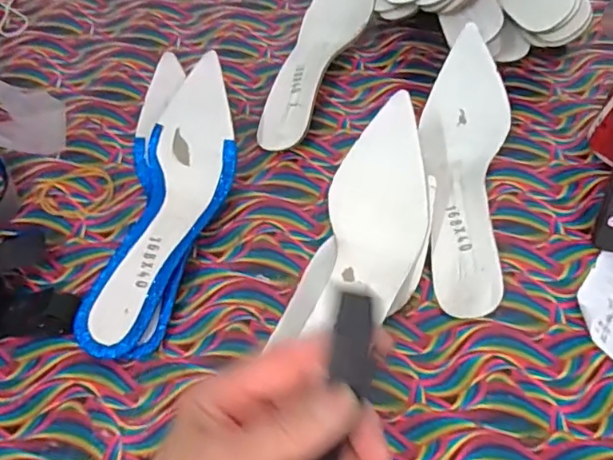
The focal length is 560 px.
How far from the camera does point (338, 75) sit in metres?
0.575

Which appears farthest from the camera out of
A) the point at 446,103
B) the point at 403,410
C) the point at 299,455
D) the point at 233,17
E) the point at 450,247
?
the point at 233,17

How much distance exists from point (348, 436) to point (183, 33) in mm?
517

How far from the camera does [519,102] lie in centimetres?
54.3

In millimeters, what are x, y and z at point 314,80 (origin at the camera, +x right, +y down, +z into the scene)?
(8, -144, 536)

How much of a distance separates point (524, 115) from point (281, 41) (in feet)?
0.889

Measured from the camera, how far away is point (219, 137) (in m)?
0.483

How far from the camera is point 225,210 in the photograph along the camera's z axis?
49.4 centimetres

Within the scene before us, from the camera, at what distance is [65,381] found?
42.2 cm

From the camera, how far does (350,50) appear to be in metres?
0.595

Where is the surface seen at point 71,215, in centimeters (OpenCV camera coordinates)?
(-20.7, -1.3, 50.3)

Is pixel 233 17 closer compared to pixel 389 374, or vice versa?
pixel 389 374

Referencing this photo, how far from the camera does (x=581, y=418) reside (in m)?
0.385

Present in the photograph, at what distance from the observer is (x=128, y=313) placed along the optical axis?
42.9cm

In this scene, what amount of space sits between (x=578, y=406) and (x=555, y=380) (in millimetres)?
23

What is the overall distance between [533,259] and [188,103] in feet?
1.060

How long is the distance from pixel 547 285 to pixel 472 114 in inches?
6.53

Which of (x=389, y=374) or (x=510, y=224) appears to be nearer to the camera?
(x=389, y=374)

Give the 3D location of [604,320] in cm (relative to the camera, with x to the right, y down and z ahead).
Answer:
(23.1, 7.0, 41.9)

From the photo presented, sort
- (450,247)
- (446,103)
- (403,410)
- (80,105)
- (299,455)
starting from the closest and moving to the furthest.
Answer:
1. (299,455)
2. (403,410)
3. (450,247)
4. (446,103)
5. (80,105)

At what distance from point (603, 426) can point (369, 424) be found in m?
0.234

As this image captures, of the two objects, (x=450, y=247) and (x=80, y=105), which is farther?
(x=80, y=105)

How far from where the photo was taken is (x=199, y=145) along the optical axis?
48.7 centimetres
